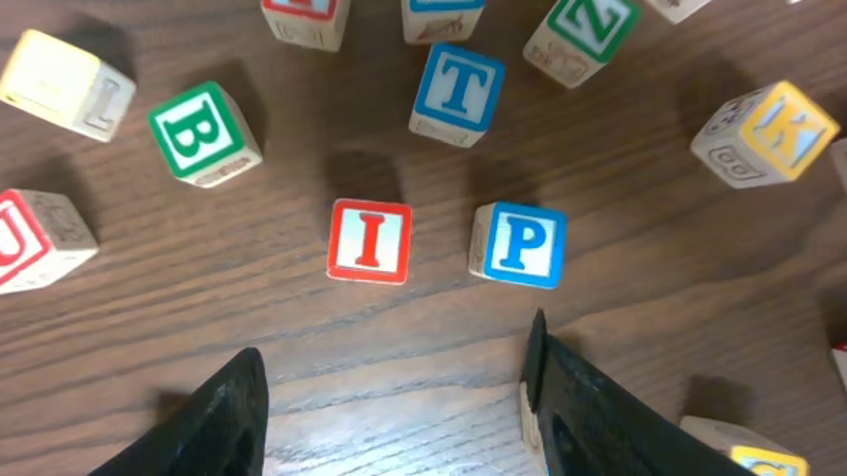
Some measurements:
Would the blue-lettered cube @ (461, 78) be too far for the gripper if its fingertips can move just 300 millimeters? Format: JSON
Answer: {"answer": false}
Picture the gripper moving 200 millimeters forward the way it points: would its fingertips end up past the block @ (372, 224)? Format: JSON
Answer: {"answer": true}
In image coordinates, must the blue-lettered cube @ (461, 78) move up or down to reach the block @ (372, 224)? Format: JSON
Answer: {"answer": "down"}
